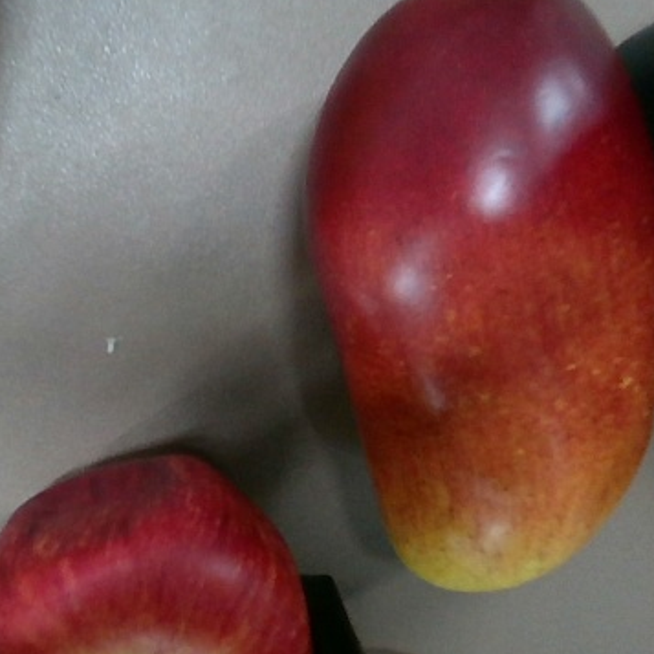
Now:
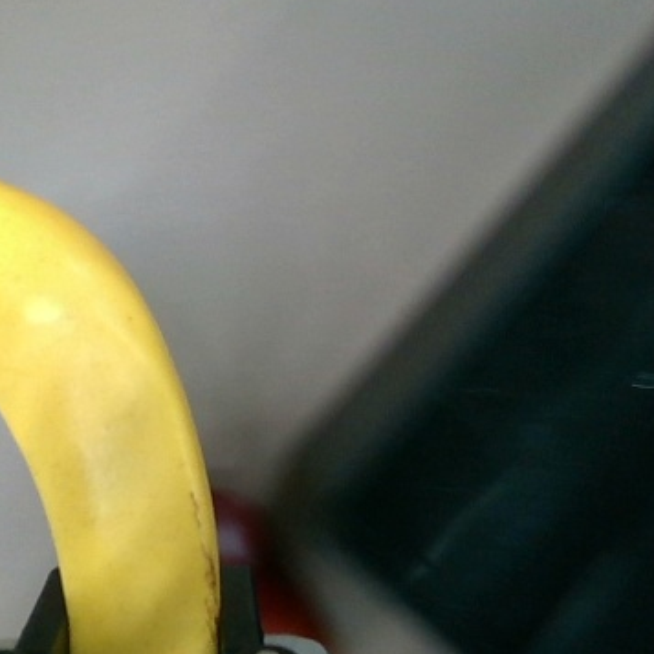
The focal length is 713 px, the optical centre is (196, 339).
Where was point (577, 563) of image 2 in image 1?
out of view
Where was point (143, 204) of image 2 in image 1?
out of view
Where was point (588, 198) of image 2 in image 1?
out of view
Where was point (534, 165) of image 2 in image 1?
out of view
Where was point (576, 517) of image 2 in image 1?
out of view
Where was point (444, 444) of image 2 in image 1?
out of view
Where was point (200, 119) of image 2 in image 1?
out of view
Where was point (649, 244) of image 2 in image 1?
out of view
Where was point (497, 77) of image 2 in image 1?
out of view
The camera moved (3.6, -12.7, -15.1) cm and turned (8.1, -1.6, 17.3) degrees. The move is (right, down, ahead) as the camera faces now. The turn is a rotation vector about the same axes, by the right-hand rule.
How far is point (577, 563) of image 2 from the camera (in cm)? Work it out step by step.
Same point in image 1: out of view, so can't triangulate
Estimated depth ~ 32.9 cm
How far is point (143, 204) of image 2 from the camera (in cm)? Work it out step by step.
Same point in image 1: out of view, so can't triangulate
Estimated depth ~ 31.0 cm
